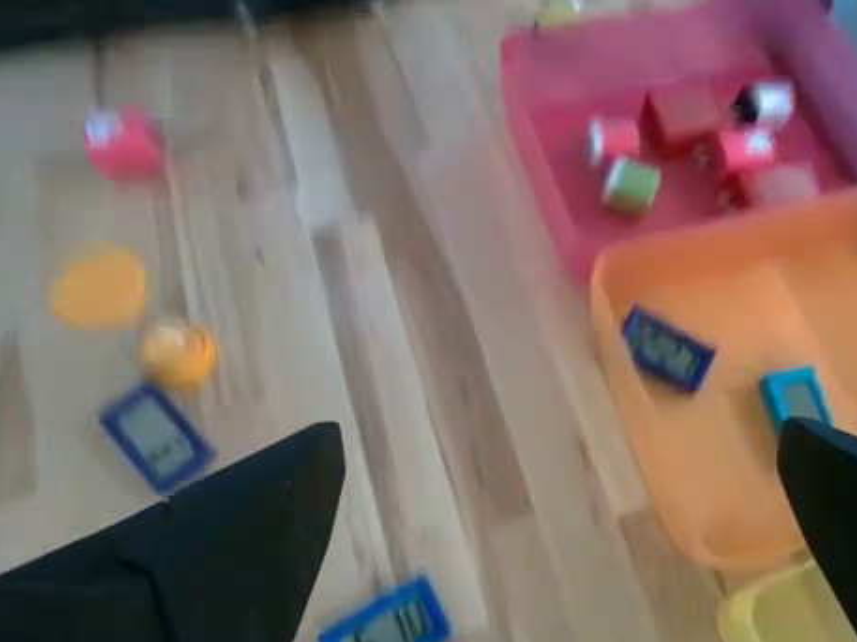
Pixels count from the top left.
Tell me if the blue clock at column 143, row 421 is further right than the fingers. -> no
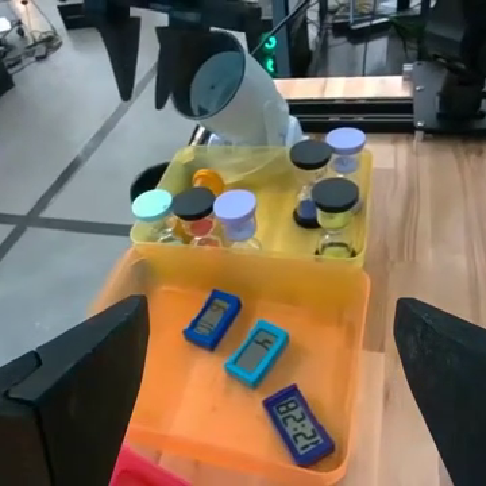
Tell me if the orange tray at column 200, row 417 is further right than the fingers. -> no
